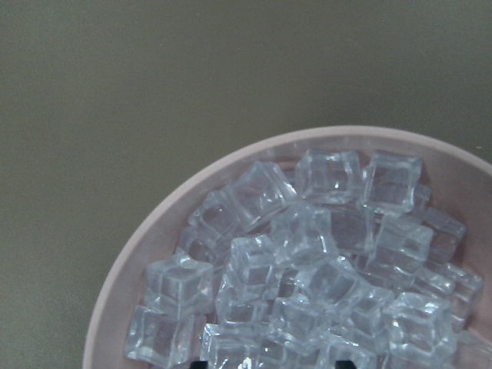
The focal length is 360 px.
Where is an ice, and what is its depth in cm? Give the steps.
Position in the image: (328, 177)
Edge pixels: (295, 176), (361, 176)
Size in the image = 361 - 295 = 66 px
Actual size ≈ 2.9 cm
Distance = focal length × actual size / size in the image = 360 × 2.9 / 66 = 15.8 cm
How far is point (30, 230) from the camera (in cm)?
23.3
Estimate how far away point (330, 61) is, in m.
0.23
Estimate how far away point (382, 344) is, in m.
0.17
